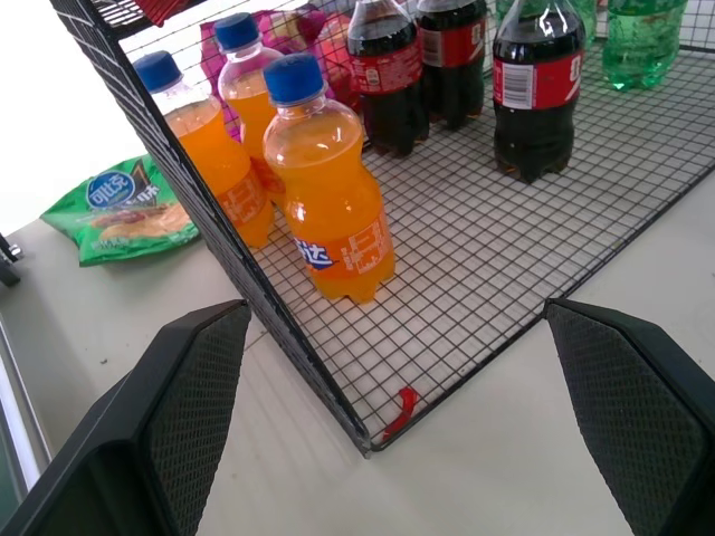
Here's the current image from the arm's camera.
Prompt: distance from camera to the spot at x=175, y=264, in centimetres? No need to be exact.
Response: 40

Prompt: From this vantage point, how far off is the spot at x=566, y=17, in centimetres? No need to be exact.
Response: 29

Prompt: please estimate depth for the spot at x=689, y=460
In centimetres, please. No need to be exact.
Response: 6

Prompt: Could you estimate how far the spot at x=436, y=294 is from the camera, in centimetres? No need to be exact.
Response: 30

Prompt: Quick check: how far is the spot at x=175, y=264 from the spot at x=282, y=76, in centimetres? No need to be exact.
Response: 23

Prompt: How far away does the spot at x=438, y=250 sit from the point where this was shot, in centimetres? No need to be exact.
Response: 33

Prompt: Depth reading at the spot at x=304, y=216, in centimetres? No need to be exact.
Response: 27

